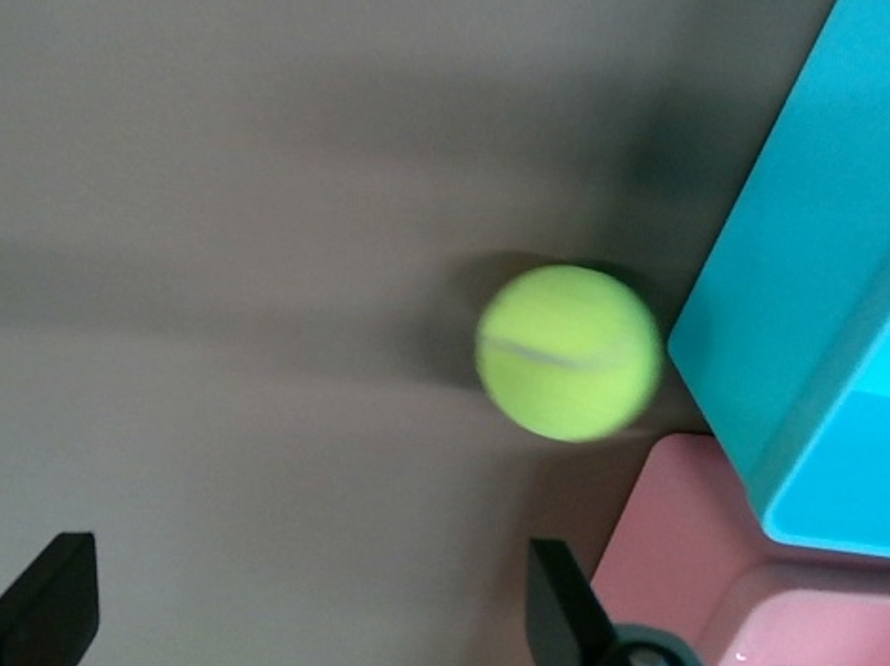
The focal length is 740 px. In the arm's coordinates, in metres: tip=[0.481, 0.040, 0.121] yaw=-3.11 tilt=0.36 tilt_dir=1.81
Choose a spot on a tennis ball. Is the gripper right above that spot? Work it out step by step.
Tennis ball: at (570, 350)
Spot straight below the gripper: (307, 284)
Gap right in the image: about 0.088 m
Gap up in the image: about -0.004 m
Image right, in the arm's axes = (cos(yaw), sin(yaw)) = (cos(-3.11), sin(-3.11)) = (-1.000, -0.032)
Image up, in the arm's axes = (-sin(yaw), cos(yaw)) = (0.032, -1.000)
Move = gap right * image right + gap up * image up = 0.088 * (-1.000, -0.032) + (-0.004) * (0.032, -1.000) = (-0.088, 0.001) m
Goal = tip + move = (0.481, 0.040) + (-0.088, 0.001) = (0.393, 0.041) m
Distance to move = sqrt((-0.088)^2 + 0.001^2) = 0.088 m
Lined up (within 0.02 m)? 0.088 >= 0.02, so no
